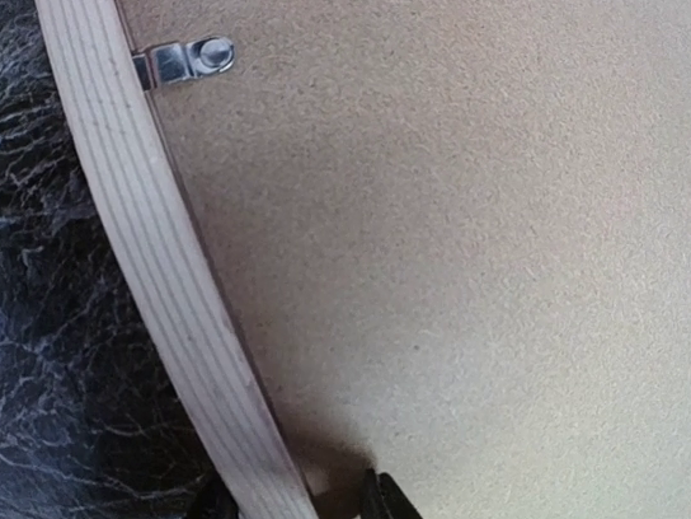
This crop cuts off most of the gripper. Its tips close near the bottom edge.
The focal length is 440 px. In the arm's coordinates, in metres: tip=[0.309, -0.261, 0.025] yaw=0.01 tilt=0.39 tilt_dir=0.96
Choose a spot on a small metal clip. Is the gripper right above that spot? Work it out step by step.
Small metal clip: pixel (167, 64)
Going straight down, the gripper lands at: (300, 494)
Offset right in the image ≈ -0.025 m
Offset up in the image ≈ 0.096 m
Image right, in the arm's axes = (cos(yaw), sin(yaw)) = (cos(0.01), sin(0.01)) = (1.000, 0.010)
Image up, in the arm's axes = (-sin(yaw), cos(yaw)) = (-0.010, 1.000)
Move = offset right × image right + offset up × image up = -0.025 × (1.000, 0.010) + 0.096 × (-0.010, 1.000) = (-0.026, 0.096) m
Target = tip + move = (0.309, -0.261) + (-0.026, 0.096) = (0.283, -0.165) m
Distance to move = √((-0.026)² + 0.096²) = 0.099 m
Lined up (within 0.02 m)? 0.099 ≥ 0.02, so no
